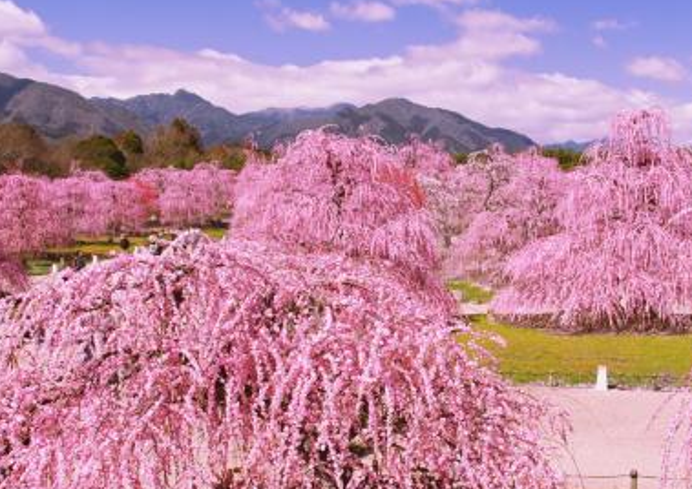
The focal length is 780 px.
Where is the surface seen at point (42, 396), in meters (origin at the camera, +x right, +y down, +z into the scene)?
(-2.85, 1.45, 7.43)

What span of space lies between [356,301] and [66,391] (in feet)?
9.41

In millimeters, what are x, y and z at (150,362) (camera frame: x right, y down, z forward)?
(-1804, 1099, 7267)

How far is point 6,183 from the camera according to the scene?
41.2m

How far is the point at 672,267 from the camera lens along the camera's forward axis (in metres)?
22.3

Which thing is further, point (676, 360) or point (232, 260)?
point (676, 360)

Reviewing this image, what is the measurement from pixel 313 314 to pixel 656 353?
14.7 metres

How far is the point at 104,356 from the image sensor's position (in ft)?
24.5

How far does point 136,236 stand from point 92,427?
56.6m

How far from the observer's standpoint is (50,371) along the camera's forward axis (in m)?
7.55

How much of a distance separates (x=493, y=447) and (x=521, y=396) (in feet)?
4.12

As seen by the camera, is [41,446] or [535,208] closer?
[41,446]

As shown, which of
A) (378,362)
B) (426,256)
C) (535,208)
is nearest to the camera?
(378,362)

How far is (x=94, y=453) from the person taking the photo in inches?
264

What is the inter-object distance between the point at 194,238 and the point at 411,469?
3.34m

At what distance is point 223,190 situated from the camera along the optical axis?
6277 centimetres

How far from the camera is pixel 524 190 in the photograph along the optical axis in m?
31.3

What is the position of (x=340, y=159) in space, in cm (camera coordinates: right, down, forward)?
(-10, -187, 1749)

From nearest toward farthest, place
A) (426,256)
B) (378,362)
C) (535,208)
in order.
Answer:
(378,362), (426,256), (535,208)

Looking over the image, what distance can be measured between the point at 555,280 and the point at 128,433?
18.8 metres

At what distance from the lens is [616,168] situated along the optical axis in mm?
23708

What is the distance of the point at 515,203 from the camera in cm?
3226

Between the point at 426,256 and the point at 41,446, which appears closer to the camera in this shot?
the point at 41,446
